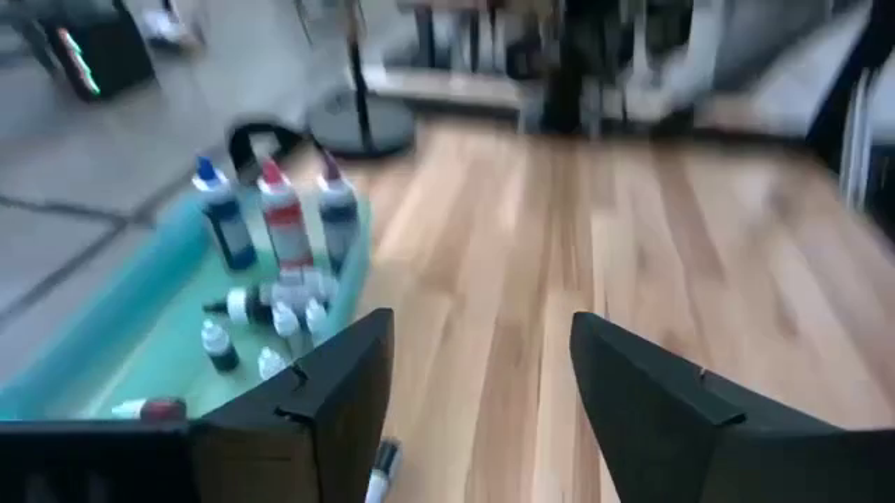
### Where along the depth axis is the bottle seen at (281,207), counting from the camera? Give it in mm. Roughly is fine. Don't use digits.
four hundred seven millimetres

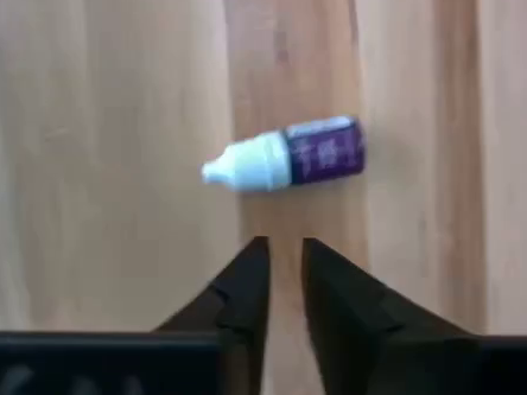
### Where along the depth axis is the bottle seen at (305,153), counting from the camera? Give it in mm. Roughly is fine. Don't use digits.
one hundred twenty-three millimetres

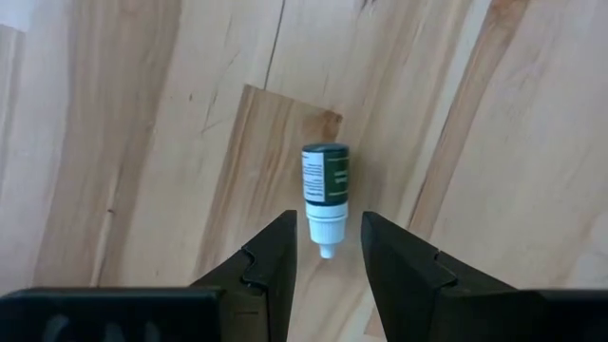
### Where along the depth axis is the bottle seen at (324,156), counting from the camera? Give it in mm. Roughly is fine. Don't use digits.
one hundred twelve millimetres

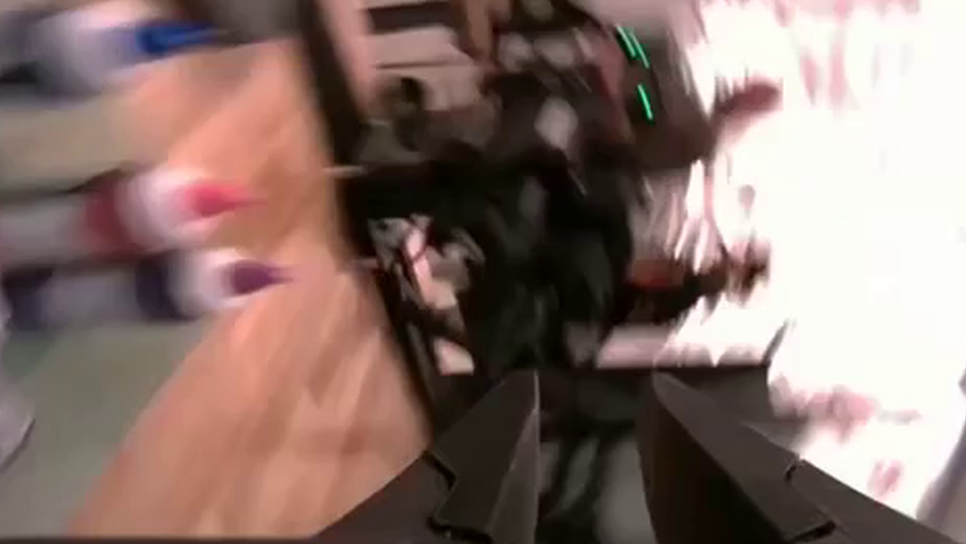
### Where along the depth axis is the bottle seen at (181,285), counting from the camera? Give it in mm. Roughly is fine. Don't use digits.
two hundred seventy millimetres

